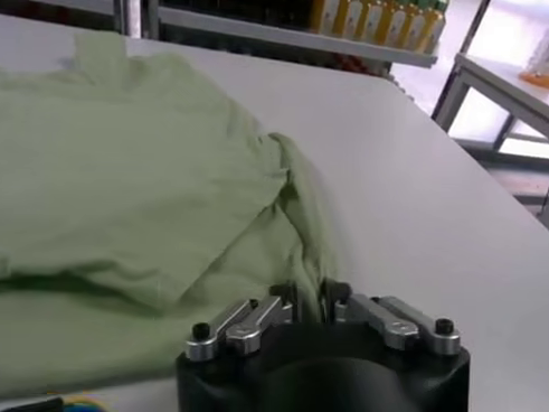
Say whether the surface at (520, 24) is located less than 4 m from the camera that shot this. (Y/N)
Y
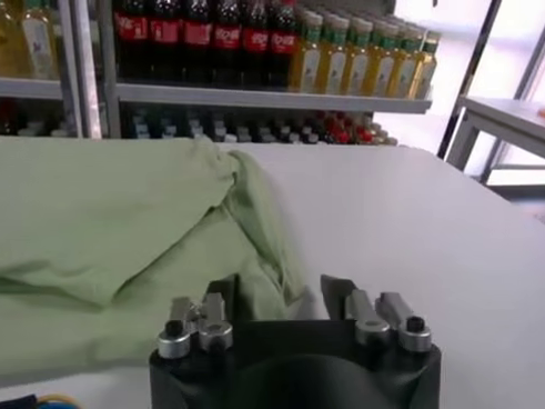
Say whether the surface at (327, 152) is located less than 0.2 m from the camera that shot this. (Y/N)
N
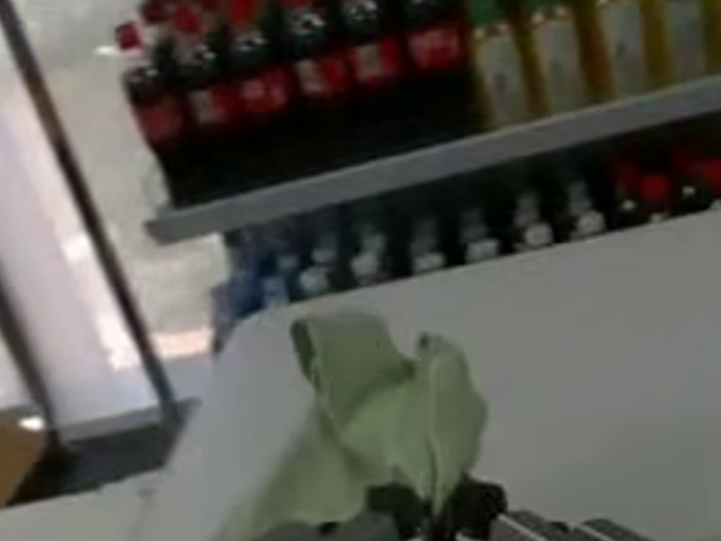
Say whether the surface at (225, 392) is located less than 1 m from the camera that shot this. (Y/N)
Y
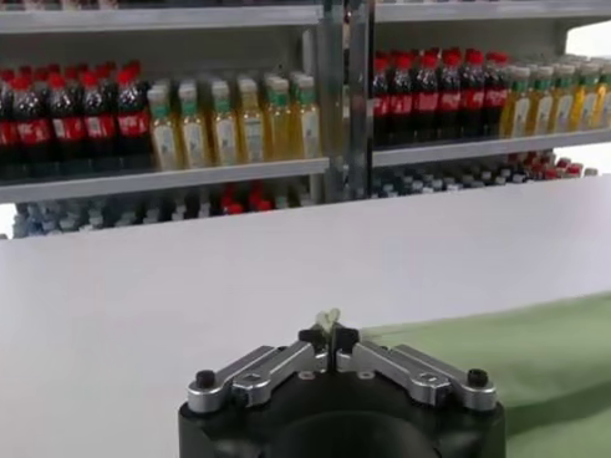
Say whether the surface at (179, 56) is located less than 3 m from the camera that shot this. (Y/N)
Y
